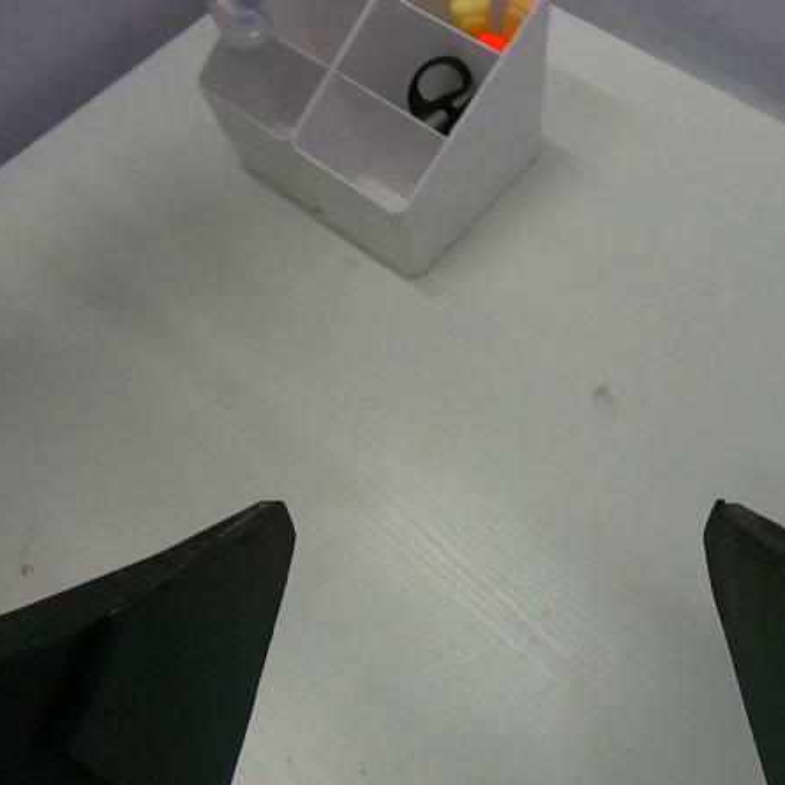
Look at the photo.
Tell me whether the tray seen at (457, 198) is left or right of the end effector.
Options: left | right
left
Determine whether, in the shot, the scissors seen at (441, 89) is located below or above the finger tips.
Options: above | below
above
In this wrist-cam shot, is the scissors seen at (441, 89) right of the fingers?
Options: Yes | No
No
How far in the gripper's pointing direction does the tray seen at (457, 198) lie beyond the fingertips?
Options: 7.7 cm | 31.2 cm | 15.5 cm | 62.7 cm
31.2 cm
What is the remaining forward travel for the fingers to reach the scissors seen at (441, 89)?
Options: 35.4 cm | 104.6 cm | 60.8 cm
35.4 cm
